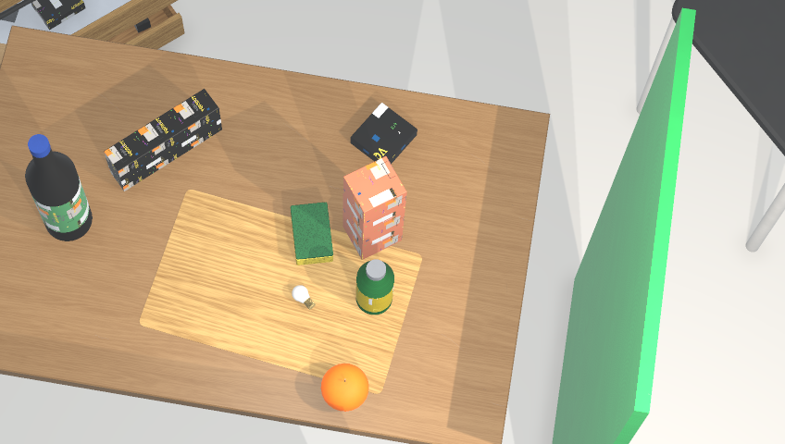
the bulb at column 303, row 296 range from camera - 2.69 m
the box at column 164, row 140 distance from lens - 2.71 m
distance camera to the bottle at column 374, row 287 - 2.61 m
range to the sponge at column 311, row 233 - 2.72 m
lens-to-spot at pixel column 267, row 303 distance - 2.71 m
